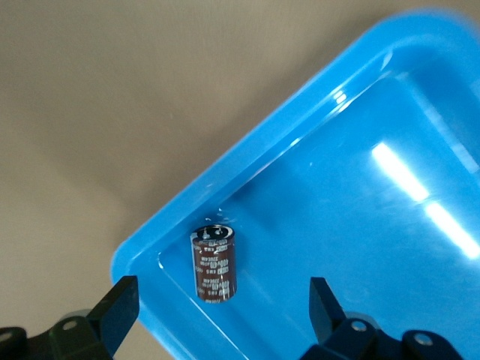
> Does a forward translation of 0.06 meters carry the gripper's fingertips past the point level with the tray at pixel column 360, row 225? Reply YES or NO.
YES
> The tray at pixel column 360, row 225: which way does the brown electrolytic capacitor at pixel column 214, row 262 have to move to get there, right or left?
right
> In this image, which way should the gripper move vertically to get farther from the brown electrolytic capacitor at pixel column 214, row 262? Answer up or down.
down
